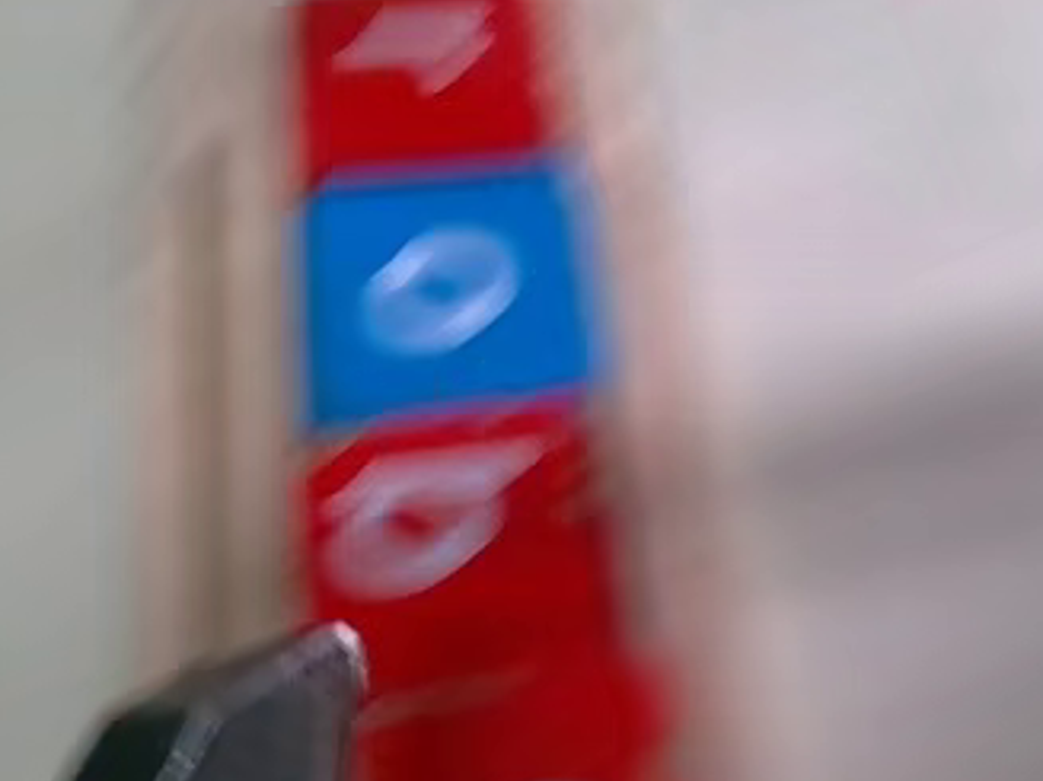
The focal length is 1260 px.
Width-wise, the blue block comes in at 3.2 cm.
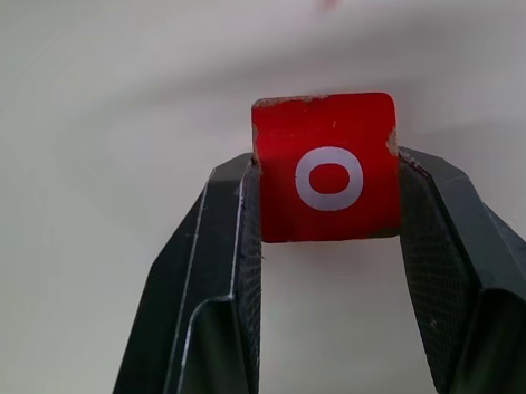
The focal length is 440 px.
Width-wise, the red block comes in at 2.9 cm.
